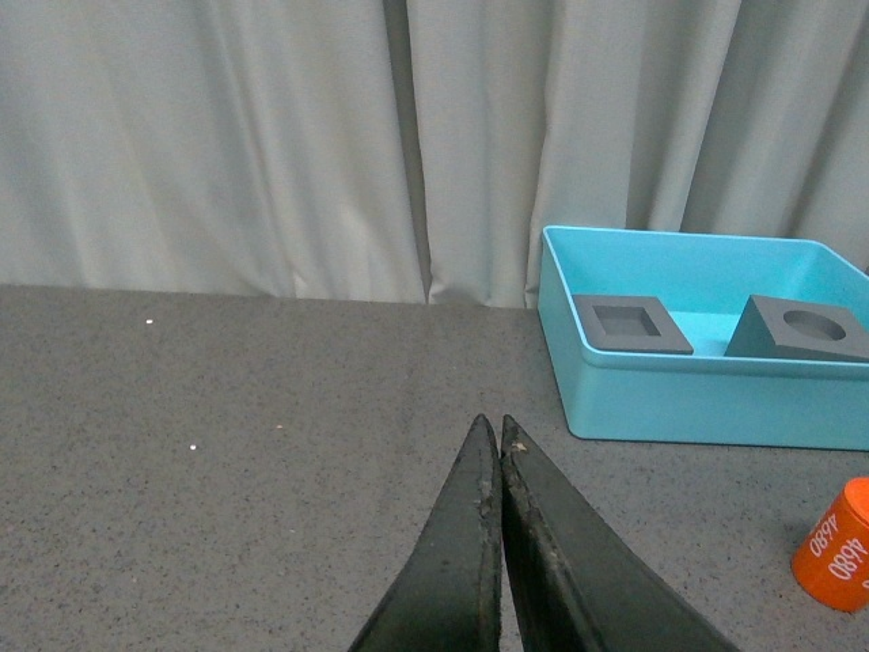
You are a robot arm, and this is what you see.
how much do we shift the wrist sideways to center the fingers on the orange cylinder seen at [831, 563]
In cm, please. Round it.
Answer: Approximately 25cm to the right.
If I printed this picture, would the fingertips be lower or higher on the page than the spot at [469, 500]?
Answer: The fingertips are higher in the picture.
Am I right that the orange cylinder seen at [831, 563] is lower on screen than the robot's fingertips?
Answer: Yes.
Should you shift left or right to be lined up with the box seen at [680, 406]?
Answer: Looks like right.
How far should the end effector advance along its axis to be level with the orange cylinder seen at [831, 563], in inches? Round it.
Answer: The orange cylinder seen at [831, 563]: 6in.
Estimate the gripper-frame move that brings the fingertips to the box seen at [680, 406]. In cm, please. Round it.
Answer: Go 20cm to the right, 21cm down and 28cm forward.
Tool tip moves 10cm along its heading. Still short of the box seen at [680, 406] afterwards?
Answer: yes
